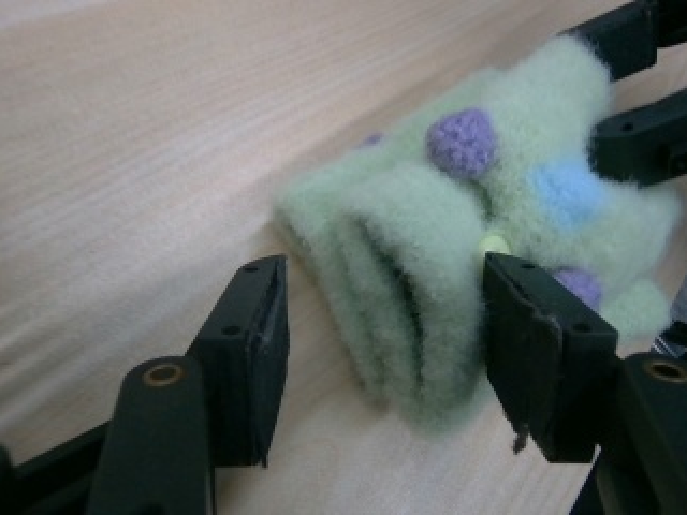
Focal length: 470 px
Question: Estimate how far from the lens the surface at (164, 200) is. Use cm. Use a full sentence.
Answer: From where the picture was taken, the surface at (164, 200) is about 11.5 cm away.

Question: Estimate how far from the lens the surface at (202, 106) is. Use cm. Use a full sentence.
Answer: From where the picture was taken, the surface at (202, 106) is about 12.9 cm away.

Question: Estimate how far from the lens the surface at (361, 406) is. Use cm. Use a full sentence.
Answer: From where the picture was taken, the surface at (361, 406) is about 11.7 cm away.

Question: Estimate how far from the lens the surface at (432, 451) is. Use cm. Use a full sentence.
Answer: From where the picture was taken, the surface at (432, 451) is about 12.0 cm away.

Question: Estimate how far from the lens the surface at (524, 52) is. Use cm. Use a full sentence.
Answer: From where the picture was taken, the surface at (524, 52) is about 20.3 cm away.

Question: Estimate how far from the lens the surface at (157, 400) is. Use cm. Use a full sentence.
Answer: From where the picture was taken, the surface at (157, 400) is about 6.1 cm away.

Question: What is the distance between the surface at (157, 400) and the surface at (164, 200), measured point to point? Use cm. Use a full sentence.
Answer: Measured point to point, the surface at (157, 400) and the surface at (164, 200) are 6.6 cm apart.

